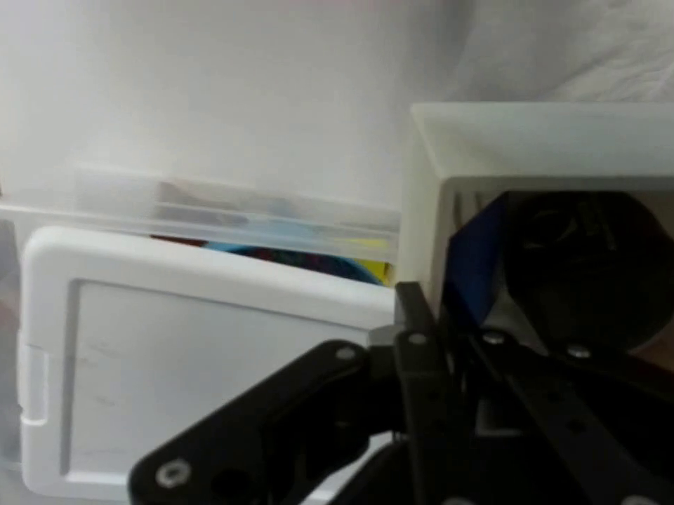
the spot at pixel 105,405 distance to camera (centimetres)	31.1
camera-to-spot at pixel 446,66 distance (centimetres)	34.6
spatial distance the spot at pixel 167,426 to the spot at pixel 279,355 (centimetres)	9.1
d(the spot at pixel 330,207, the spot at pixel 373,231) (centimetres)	3.8
